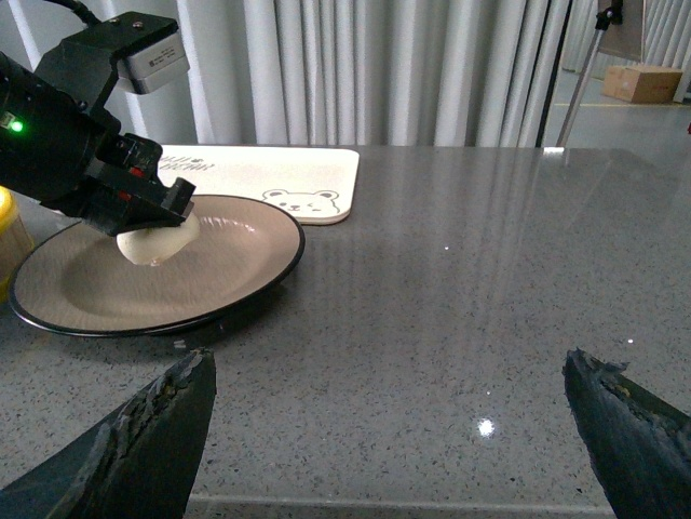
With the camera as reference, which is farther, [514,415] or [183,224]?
[183,224]

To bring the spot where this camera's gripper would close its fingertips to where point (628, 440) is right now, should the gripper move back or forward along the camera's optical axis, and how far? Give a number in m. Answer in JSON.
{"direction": "back", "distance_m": 0.020}

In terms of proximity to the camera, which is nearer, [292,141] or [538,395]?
[538,395]

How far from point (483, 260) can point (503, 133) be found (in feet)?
1.50

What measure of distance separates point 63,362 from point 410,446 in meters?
0.25

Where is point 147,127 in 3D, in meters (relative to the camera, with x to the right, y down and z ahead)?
(-0.367, -0.254, 0.789)

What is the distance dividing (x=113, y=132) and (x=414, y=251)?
29.5 cm

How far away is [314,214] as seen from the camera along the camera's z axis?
52.2 centimetres

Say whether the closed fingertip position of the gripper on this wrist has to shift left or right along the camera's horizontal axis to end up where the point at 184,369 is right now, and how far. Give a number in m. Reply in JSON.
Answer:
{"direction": "left", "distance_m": 0.041}

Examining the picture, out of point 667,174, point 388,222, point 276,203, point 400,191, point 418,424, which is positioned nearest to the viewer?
point 418,424

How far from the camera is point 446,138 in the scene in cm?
79.7

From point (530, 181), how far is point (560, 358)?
15.82 inches

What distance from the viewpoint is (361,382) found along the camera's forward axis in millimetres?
293

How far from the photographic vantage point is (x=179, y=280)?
36.8 cm

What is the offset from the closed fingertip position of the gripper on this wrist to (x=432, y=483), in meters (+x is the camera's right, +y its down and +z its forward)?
(0.038, 0.095, 0.128)

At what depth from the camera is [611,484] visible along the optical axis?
8.5cm

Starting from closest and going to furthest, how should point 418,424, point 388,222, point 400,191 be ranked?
1. point 418,424
2. point 388,222
3. point 400,191

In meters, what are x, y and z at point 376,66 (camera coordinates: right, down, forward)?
(0.053, -0.344, 0.743)

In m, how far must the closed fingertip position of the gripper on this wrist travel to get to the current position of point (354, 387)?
0.20

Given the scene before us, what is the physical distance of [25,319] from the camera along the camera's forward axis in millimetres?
273

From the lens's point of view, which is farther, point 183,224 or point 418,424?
point 183,224

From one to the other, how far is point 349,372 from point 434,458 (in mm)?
84

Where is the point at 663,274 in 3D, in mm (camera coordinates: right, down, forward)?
(308, 9, 413)

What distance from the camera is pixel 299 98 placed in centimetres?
75.6

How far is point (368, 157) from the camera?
2.422 ft

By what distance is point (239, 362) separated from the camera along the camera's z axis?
12.19 inches

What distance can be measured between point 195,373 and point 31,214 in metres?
0.58
